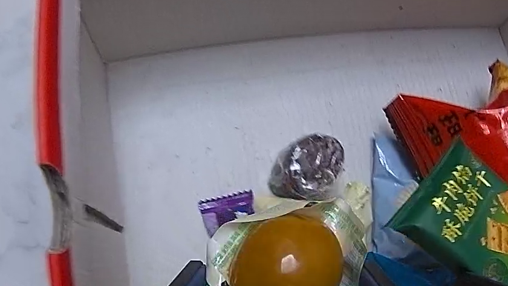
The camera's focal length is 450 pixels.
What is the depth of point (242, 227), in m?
0.151
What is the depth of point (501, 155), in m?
0.205
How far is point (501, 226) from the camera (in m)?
0.167
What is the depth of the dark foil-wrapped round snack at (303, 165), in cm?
22.5
